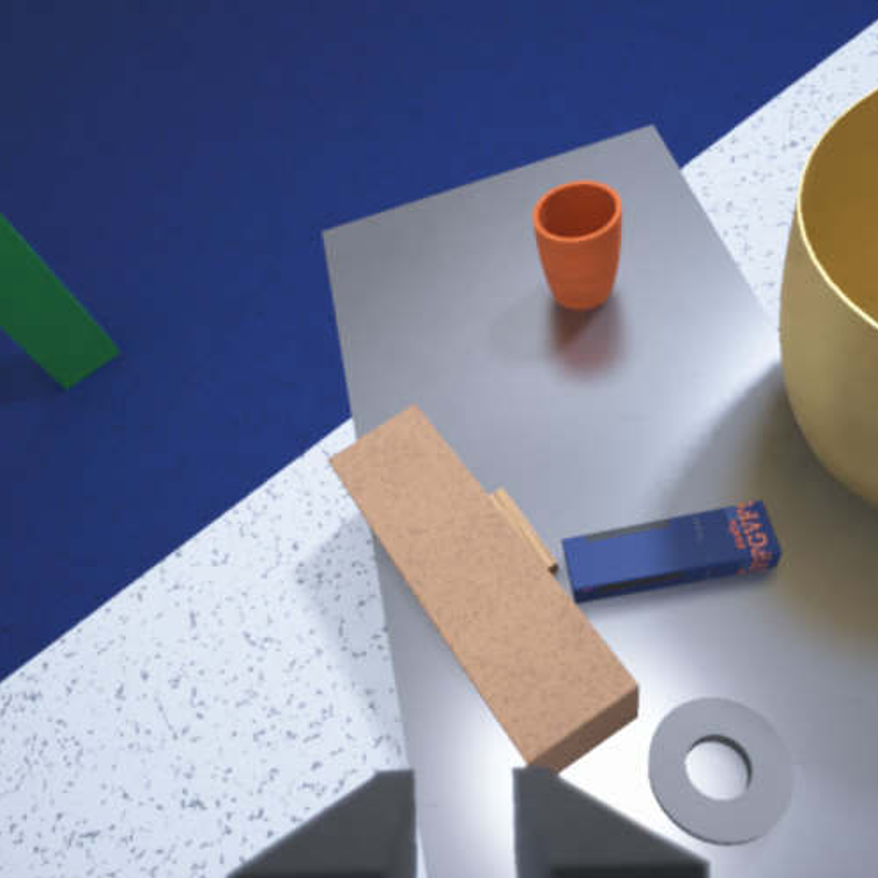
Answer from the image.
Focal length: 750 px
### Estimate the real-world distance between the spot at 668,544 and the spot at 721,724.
Approx. 10.6 cm

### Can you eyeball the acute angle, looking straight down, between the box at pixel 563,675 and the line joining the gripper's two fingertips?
Approx. 60°

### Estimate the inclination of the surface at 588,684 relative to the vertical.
Approx. 90°

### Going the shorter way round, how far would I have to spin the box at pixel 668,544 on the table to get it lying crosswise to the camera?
Approx. 6°

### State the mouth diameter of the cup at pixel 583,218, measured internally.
Approx. 5.5 cm

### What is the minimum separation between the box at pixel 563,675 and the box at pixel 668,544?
Approx. 1.2 cm

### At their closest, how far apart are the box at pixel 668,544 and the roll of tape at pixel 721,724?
Approx. 7.3 cm

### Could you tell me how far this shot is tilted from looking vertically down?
Approx. 37°

